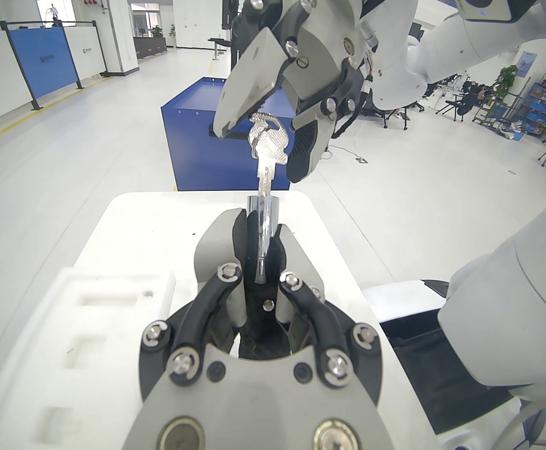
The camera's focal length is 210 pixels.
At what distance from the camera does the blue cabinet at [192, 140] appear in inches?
24.0 inches

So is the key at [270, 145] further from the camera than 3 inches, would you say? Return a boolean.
true

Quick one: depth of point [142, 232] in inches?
19.5 inches

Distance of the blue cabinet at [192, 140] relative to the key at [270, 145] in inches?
22.4 inches

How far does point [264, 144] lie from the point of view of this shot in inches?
5.0 inches

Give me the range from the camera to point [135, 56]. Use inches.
192.1 inches

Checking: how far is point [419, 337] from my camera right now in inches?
25.7 inches

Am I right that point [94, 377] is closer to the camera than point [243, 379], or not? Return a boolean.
false

